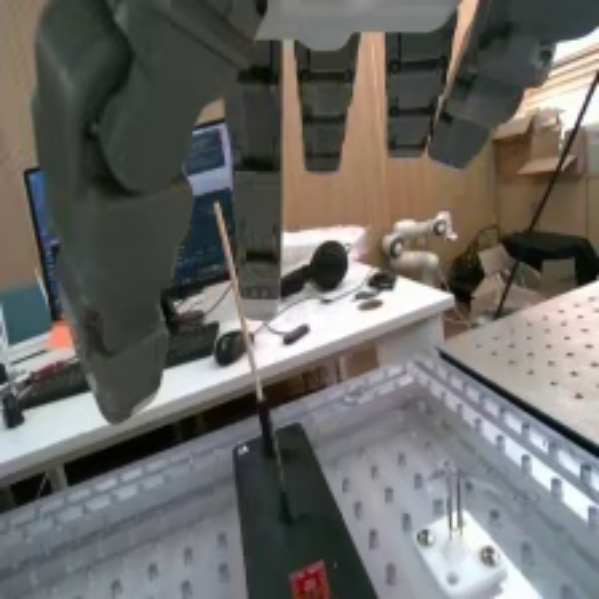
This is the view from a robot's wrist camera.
the spot at pixel (525, 132) depth value:
2755 mm
far object the black strip at (295, 509) vs the spot at pixel (335, 185):
the spot at pixel (335, 185)
estimated depth of the spot at pixel (290, 340):
767 mm
farther target (the spot at pixel (549, 113), the spot at pixel (554, 423)):
the spot at pixel (549, 113)
closer one (the spot at pixel (335, 538), the spot at pixel (94, 429)):
the spot at pixel (335, 538)
real distance the spot at pixel (554, 423) to the black strip at (295, 509):
218 mm
3D dist the spot at pixel (335, 185) to the spot at pixel (94, 429):
2222 mm
